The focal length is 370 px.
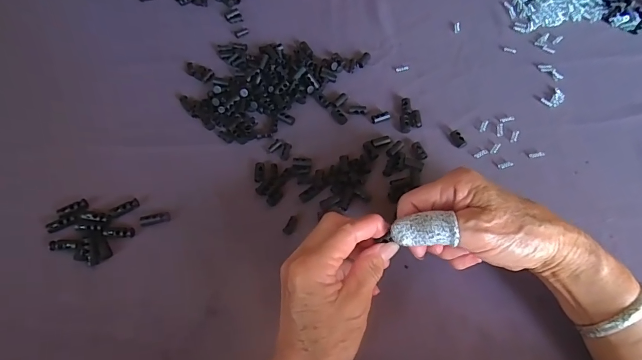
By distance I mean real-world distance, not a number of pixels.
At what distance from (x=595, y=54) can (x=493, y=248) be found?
0.33 m

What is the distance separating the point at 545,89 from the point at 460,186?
0.740 feet

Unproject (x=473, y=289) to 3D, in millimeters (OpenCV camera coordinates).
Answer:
(125, 90, 302)

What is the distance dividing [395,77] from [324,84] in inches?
3.18

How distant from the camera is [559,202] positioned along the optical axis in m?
0.34

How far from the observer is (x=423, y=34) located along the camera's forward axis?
441 mm

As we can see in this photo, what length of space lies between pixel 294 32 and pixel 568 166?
33.2 cm

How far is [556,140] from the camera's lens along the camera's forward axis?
0.37 m

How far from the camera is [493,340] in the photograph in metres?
0.29

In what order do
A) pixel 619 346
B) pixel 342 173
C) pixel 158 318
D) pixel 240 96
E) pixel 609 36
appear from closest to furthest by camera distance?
pixel 619 346
pixel 158 318
pixel 342 173
pixel 240 96
pixel 609 36

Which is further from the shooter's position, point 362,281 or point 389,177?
point 389,177

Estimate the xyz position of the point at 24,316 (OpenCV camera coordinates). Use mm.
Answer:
(-248, 114, 307)

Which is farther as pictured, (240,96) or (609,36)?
(609,36)

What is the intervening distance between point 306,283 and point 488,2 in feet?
1.42

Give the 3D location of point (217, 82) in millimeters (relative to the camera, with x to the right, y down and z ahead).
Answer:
(-115, -108, 405)

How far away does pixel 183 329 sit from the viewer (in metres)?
0.29

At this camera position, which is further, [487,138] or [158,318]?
[487,138]

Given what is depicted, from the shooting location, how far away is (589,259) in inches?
9.73

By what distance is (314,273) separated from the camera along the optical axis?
24.0 centimetres

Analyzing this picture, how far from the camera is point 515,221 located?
24.6cm

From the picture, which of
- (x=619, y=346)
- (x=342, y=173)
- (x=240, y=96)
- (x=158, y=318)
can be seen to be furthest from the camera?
(x=240, y=96)

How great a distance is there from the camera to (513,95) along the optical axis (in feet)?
1.31

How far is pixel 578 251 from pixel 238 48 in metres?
0.38
